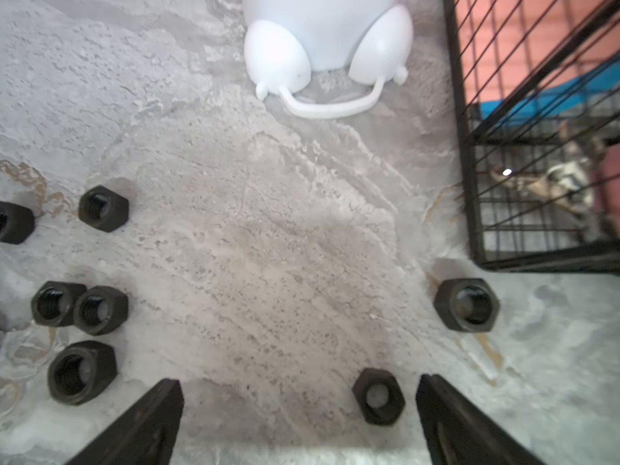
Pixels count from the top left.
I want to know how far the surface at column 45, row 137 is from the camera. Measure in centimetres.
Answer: ~13cm
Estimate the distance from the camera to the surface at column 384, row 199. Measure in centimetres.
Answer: ~13cm
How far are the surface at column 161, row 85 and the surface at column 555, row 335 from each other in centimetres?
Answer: ~22cm
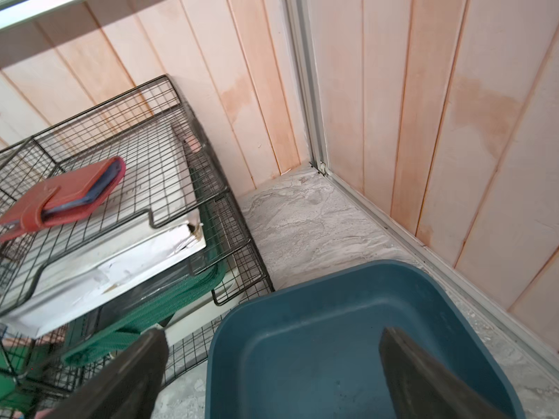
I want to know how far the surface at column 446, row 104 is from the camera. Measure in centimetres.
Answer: ~26cm
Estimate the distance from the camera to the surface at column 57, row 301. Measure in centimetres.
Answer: ~21cm
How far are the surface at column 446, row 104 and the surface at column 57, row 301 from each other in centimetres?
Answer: ~43cm
